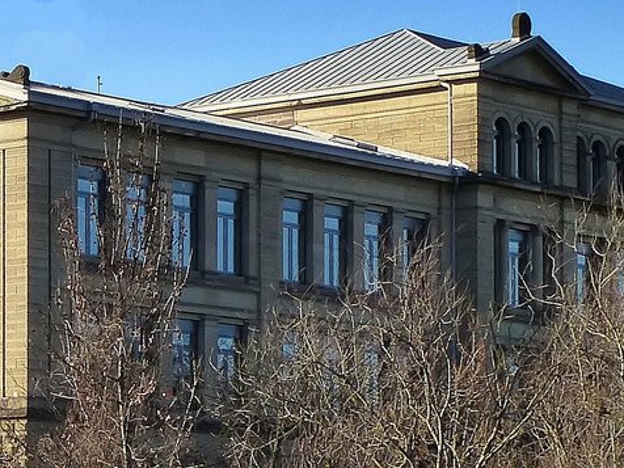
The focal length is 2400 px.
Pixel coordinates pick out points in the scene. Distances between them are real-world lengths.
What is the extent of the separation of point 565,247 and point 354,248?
771 centimetres

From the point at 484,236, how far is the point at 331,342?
2383 centimetres

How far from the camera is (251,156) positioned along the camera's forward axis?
235 feet

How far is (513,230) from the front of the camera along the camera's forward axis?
3117 inches

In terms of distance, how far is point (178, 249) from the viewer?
66810mm

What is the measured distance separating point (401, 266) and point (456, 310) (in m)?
2.35

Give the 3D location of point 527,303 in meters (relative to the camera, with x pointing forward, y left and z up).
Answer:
(76.03, -6.81, -2.19)

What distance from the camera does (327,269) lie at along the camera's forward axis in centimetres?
7377

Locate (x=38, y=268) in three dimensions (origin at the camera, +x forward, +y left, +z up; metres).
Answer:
(65.60, 7.48, -0.93)

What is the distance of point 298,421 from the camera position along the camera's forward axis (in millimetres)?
42705

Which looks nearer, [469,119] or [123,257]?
[123,257]

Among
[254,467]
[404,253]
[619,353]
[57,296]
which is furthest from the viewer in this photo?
[404,253]

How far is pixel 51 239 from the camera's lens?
65988 mm

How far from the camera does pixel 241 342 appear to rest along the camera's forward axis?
7002cm

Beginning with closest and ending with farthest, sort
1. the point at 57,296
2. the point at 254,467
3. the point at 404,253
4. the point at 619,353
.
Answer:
the point at 619,353, the point at 254,467, the point at 57,296, the point at 404,253

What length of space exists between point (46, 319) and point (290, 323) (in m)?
7.62

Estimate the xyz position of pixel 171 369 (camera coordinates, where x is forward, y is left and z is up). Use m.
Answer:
(65.97, 3.87, -3.71)

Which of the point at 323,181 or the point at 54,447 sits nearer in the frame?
the point at 54,447

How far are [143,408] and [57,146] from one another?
35008 mm

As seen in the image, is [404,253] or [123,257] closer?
[123,257]

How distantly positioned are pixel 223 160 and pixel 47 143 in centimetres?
663

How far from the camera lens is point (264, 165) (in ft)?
236

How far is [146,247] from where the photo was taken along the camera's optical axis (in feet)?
106
